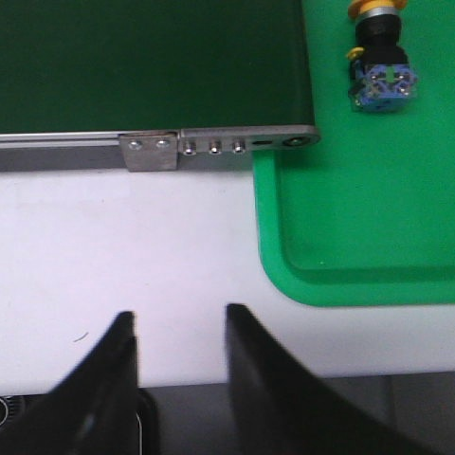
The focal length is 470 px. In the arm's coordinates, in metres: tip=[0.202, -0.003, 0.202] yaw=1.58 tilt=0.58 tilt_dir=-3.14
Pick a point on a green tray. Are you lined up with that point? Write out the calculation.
Green tray: pixel (372, 213)
Where the gripper would land: (188, 330)
Gap right in the picture ≈ 0.128 m
Gap up in the picture ≈ 0.075 m
Picture right, in the arm's axes = (cos(yaw), sin(yaw)) = (cos(1.58), sin(1.58)) = (-0.009, 1.000)
Picture up, in the arm's axes = (-sin(yaw), cos(yaw)) = (-1.000, -0.009)
Move = gap right × picture right + gap up × picture up = 0.128 × (-0.009, 1.000) + 0.075 × (-1.000, -0.009) = (-0.076, 0.127) m
Goal = tip + move = (0.202, -0.003) + (-0.076, 0.127) = (0.126, 0.124) m
Distance to move = √((-0.076)² + 0.127²) = 0.148 m
Lined up (within 0.02 m)? 0.148 ≥ 0.02, so no
